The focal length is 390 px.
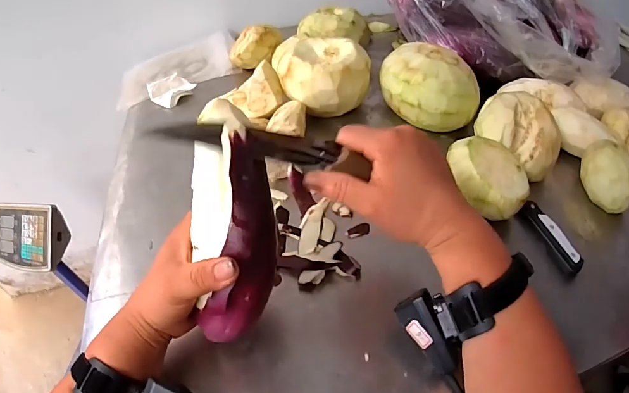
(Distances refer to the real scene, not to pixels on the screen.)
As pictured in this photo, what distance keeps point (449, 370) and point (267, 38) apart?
56.4 centimetres

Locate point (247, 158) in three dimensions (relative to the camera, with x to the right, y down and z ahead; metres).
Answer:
(-0.043, -0.026, 0.253)

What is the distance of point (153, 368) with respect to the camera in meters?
0.265

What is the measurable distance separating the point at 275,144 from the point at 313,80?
254 mm

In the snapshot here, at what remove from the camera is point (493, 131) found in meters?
0.449

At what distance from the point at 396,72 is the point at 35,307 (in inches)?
62.43

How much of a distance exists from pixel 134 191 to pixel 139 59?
49.6 cm

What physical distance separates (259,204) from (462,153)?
0.247 meters

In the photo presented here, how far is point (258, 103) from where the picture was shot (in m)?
0.522

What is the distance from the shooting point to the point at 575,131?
461 mm

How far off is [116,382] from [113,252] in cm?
20.8

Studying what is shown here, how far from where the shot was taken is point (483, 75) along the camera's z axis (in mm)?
571

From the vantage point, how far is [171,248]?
0.276 m

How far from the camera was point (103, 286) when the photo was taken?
0.372m

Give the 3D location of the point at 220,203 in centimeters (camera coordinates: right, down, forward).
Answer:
(-6.1, 0.4, 24.8)

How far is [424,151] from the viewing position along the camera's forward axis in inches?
11.02

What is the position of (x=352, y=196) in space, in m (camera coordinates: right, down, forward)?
(0.027, 0.000, 0.268)

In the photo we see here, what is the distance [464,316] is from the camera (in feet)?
0.820
